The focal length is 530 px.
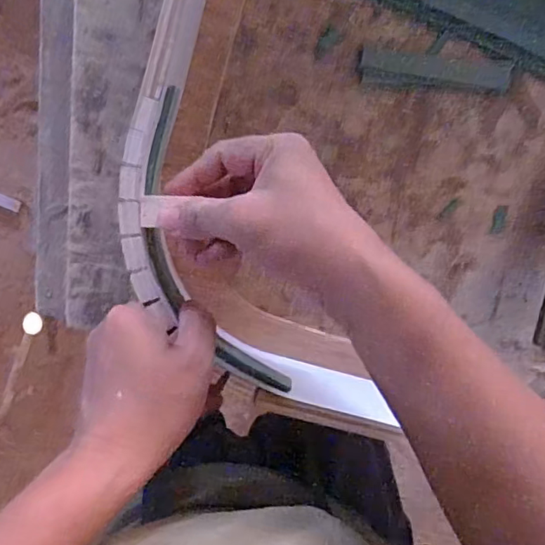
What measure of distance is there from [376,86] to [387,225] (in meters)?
0.114

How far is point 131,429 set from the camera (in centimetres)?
29.8

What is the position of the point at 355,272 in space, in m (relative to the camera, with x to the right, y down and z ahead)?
(0.045, 0.000, 0.288)

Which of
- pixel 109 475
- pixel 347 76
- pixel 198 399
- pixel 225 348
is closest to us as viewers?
pixel 109 475

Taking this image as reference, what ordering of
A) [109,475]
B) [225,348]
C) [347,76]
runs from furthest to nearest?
1. [347,76]
2. [225,348]
3. [109,475]

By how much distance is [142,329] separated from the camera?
32.4cm

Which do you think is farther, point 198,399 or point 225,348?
point 225,348

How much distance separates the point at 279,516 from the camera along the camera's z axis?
318mm

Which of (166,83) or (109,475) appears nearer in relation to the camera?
(109,475)

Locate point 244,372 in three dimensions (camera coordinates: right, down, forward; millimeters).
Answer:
(-20, 70, 371)

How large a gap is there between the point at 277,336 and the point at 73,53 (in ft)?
0.917

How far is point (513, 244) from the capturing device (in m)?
0.449

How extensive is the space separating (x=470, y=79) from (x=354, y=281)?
240mm

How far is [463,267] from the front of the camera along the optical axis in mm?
456

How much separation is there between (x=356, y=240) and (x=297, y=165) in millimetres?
61

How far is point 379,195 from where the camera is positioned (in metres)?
0.443

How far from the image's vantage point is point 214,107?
42.1 cm

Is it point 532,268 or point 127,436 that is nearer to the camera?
point 127,436

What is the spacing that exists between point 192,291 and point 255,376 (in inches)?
4.62

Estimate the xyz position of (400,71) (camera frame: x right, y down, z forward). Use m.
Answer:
(0.103, -0.162, 0.426)

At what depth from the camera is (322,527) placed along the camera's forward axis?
323 millimetres

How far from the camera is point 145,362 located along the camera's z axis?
30.7cm

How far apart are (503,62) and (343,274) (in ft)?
0.844
